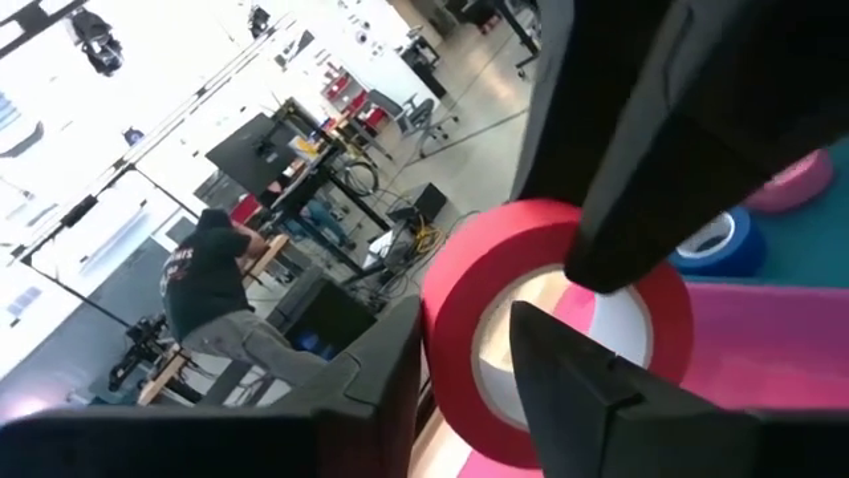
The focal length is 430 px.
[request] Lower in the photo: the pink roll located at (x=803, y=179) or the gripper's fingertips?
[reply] The gripper's fingertips
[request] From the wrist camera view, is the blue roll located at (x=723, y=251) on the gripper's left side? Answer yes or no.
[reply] No
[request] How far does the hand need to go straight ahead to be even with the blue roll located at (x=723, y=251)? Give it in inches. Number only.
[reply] 6.8
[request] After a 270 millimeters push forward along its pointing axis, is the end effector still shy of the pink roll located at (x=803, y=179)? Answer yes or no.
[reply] No
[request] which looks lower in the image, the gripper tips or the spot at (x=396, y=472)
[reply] The spot at (x=396, y=472)
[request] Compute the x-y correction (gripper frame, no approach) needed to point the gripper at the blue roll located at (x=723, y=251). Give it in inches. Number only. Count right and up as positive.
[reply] 7.4, -1.9
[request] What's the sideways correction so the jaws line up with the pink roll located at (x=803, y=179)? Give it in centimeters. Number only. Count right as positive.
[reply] 24.2
